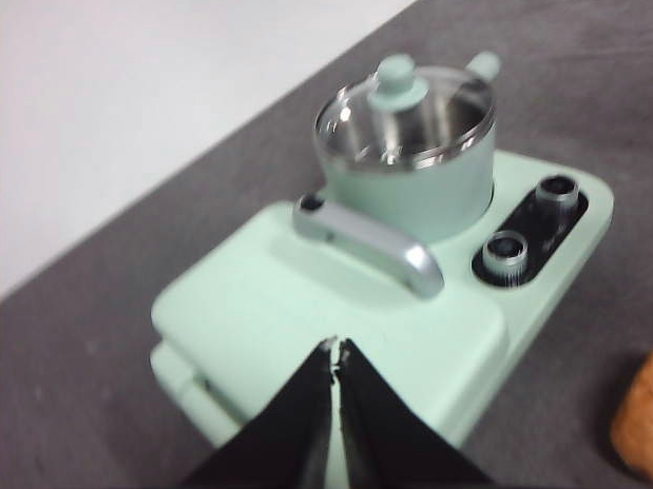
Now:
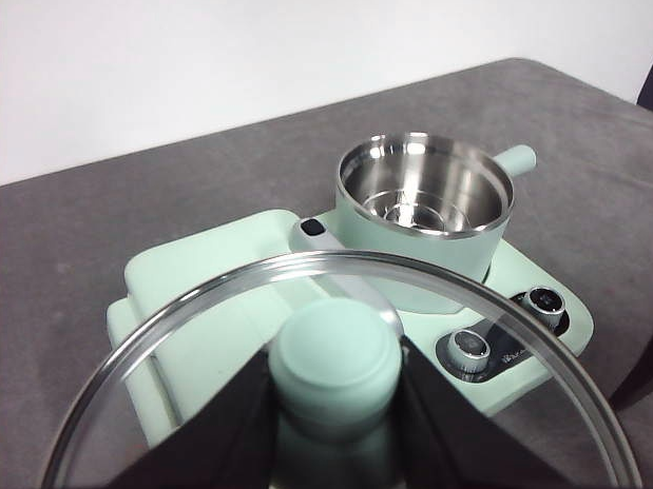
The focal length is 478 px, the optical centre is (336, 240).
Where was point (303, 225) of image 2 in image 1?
[302, 202]
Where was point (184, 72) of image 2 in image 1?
[131, 120]
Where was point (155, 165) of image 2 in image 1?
[141, 219]
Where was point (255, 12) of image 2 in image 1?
[175, 36]
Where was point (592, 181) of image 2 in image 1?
[556, 68]
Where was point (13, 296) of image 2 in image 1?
[57, 389]
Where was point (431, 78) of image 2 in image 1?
[366, 37]
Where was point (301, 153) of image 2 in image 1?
[272, 153]
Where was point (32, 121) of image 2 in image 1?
[8, 222]
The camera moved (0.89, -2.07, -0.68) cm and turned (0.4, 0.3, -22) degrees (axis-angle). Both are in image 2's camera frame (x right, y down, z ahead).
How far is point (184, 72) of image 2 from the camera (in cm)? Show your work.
In image 1: (131, 120)
Lens distortion: small
Without the rotation = (131, 120) rotated by (-0.4, -0.3, 22) degrees = (188, 55)
Shift in y = 55 - 72 = -17 px
Pixels from centre = 55 - 240 = -185 px
Depth = (focal length × move down - pixels from centre × move ahead) / shift = (478 × (-2.07) - (-185) × (-0.68)) / (-17) = (-989.46 - 125.8) / (-17) = -1115.26 / (-17) = 65.6 cm
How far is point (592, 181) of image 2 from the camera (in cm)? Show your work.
In image 1: (556, 68)
Lens distortion: small
Without the rotation = (556, 68) rotated by (-0.4, -0.3, 22) degrees = (600, 166)
Shift in y = 166 - 181 = -15 px
Pixels from centre = 166 - 240 = -74 px
Depth = (focal length × move down - pixels from centre × move ahead) / shift = (478 × (-2.07) - (-74) × (-0.68)) / (-15) = (-989.46 - 50.32) / (-15) = -1039.78 / (-15) = 69.3 cm
